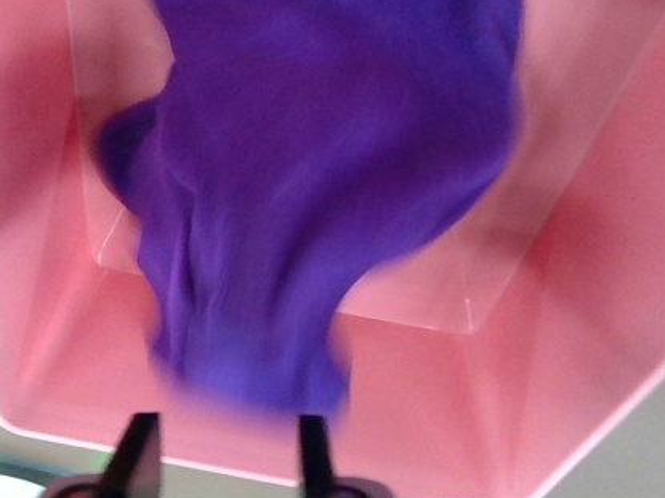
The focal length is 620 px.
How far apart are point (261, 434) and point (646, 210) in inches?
7.41

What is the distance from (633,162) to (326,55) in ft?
0.383

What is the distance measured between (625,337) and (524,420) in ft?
0.260

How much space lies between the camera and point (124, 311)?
0.321 metres

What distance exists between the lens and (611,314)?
23.1 centimetres

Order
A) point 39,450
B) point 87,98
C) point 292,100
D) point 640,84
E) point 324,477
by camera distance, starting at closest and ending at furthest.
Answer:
point 324,477, point 292,100, point 640,84, point 87,98, point 39,450

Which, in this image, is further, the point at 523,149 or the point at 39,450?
the point at 39,450

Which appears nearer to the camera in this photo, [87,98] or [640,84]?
[640,84]

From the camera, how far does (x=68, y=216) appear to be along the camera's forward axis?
0.939 feet

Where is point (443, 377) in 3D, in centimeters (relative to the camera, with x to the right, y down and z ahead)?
(5.8, 6.8, 33.8)

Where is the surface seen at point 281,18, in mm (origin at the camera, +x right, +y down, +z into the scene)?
(-18, -82, 215)

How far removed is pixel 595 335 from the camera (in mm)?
238

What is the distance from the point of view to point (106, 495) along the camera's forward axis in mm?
117

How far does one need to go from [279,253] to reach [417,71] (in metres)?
0.081

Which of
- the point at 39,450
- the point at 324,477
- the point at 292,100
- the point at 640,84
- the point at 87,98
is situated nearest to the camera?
the point at 324,477

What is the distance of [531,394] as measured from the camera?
0.919 feet

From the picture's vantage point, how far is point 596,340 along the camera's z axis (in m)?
0.237

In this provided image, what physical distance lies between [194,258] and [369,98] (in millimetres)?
87

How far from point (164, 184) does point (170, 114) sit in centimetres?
3.4

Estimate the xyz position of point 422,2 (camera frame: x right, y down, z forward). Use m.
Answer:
(0.031, -0.087, 0.218)

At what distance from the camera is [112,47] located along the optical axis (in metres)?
0.242

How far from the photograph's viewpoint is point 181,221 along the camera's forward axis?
0.753ft

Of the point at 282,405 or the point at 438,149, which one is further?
the point at 282,405
